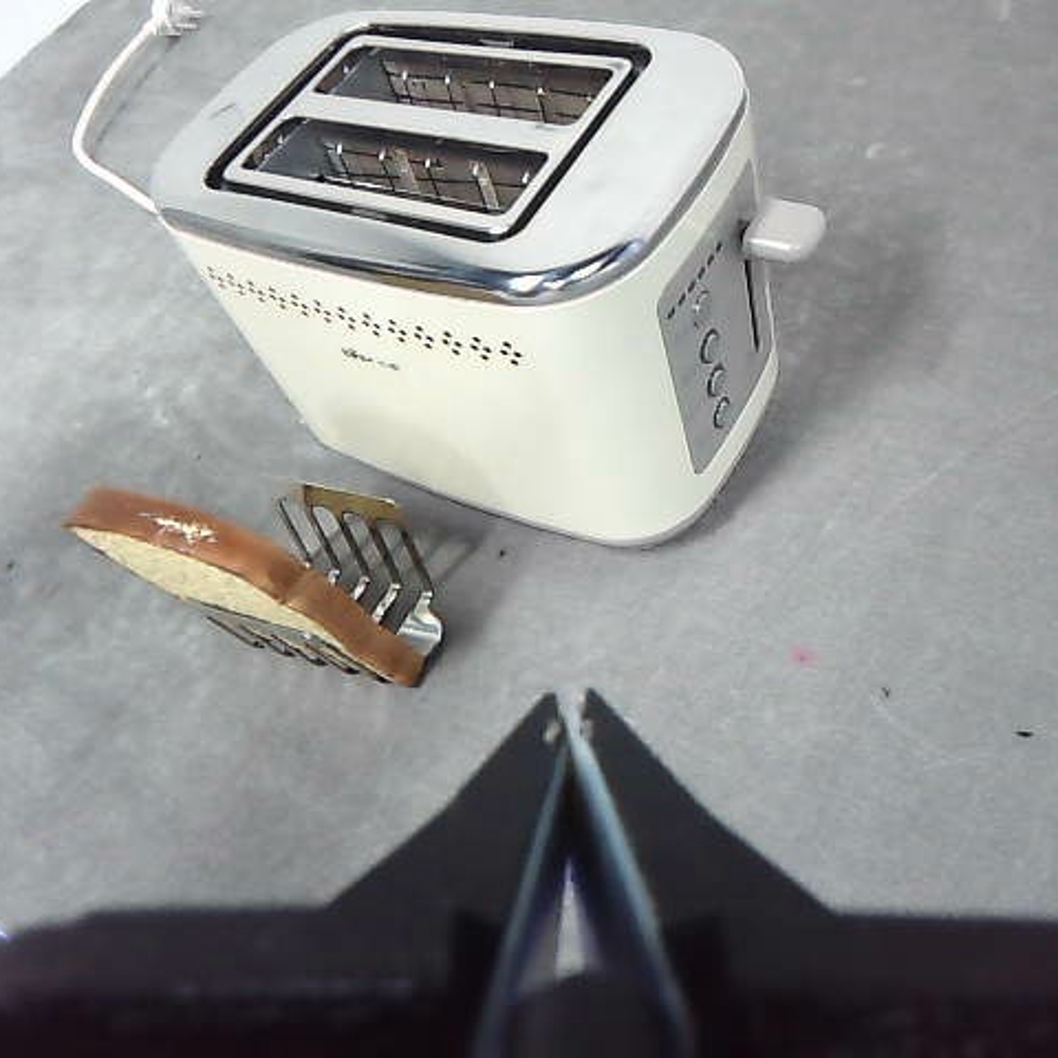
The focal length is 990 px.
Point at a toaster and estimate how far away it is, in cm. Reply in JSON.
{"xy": [508, 353], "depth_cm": 36.8}
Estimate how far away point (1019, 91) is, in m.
0.60
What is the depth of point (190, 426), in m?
0.61
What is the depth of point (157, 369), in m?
0.65
